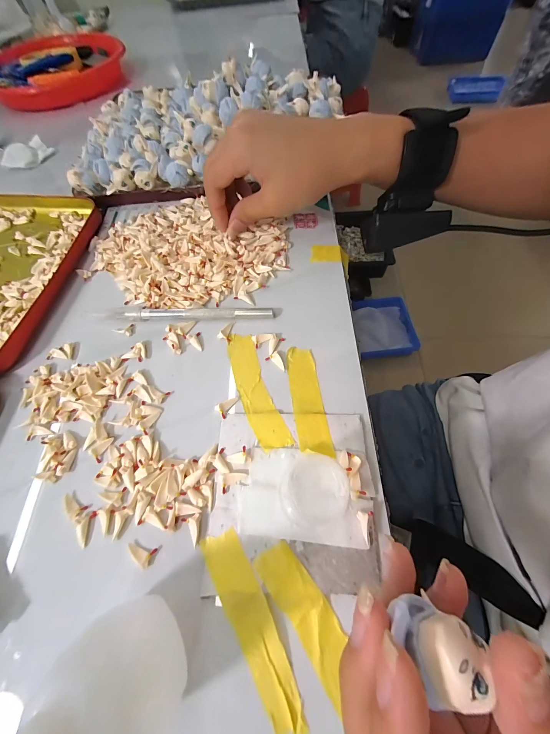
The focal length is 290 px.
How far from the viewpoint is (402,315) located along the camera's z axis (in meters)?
1.07

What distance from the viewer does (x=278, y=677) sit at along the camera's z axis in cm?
12.8

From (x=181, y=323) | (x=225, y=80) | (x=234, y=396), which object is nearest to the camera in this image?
(x=234, y=396)

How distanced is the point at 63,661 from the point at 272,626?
85 millimetres

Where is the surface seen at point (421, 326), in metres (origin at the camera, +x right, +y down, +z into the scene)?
(0.568, -0.158, 1.107)

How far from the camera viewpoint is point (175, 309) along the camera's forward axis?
22.8 centimetres

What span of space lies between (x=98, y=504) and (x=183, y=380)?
0.09 metres

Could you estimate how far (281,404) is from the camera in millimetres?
191

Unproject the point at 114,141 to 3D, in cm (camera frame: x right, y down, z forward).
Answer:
(-17.9, -25.1, 31.8)

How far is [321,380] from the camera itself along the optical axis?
19.7 cm

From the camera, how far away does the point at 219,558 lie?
14.9cm

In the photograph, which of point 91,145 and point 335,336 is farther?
point 91,145

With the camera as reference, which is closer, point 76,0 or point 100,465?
point 100,465

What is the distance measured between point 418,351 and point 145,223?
998 millimetres

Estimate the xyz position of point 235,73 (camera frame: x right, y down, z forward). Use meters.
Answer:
(-0.042, -0.308, 0.300)

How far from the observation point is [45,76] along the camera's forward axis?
41.9 cm

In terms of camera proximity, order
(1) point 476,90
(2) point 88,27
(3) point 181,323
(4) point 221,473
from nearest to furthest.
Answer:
1. (4) point 221,473
2. (3) point 181,323
3. (2) point 88,27
4. (1) point 476,90

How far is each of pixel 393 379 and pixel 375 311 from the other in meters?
0.27

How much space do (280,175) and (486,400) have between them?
0.27 metres

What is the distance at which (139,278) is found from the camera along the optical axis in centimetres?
24.2

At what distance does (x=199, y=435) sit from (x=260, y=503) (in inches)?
2.28

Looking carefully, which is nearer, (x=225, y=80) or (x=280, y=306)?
(x=280, y=306)

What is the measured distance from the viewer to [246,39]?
687 millimetres
